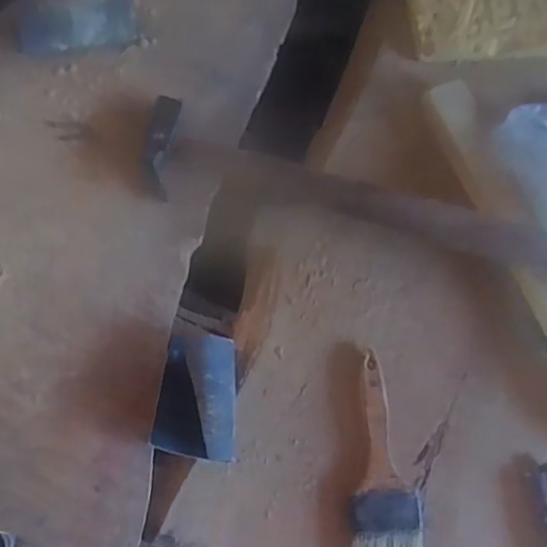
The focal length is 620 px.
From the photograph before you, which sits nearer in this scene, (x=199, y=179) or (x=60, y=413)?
(x=60, y=413)

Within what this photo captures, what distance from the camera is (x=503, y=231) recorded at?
0.540 meters

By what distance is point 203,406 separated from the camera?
0.458m

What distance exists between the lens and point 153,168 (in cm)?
52.7

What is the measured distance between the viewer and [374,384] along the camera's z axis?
1.719 feet

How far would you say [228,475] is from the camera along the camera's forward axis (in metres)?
0.492

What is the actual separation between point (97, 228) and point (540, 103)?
0.408 meters

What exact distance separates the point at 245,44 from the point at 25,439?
401 mm

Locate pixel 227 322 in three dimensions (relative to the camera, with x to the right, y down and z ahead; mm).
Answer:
(-41, 43, 540)

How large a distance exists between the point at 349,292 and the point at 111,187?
0.224 metres

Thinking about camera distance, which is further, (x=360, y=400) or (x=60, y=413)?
(x=360, y=400)

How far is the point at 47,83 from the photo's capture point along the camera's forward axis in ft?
1.786

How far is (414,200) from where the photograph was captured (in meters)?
0.548

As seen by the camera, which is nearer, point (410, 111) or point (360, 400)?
point (360, 400)

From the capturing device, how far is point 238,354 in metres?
0.523

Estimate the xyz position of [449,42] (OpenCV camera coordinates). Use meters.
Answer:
(0.161, -0.212, 0.620)

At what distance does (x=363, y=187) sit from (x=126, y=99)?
221 mm

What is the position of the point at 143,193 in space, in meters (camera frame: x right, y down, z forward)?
(-0.111, -0.068, 0.524)

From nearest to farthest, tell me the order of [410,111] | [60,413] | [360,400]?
[60,413] → [360,400] → [410,111]

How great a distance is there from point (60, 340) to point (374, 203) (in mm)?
291

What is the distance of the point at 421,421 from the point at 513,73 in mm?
330

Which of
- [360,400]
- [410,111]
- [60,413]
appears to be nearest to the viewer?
[60,413]

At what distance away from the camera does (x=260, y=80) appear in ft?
1.906
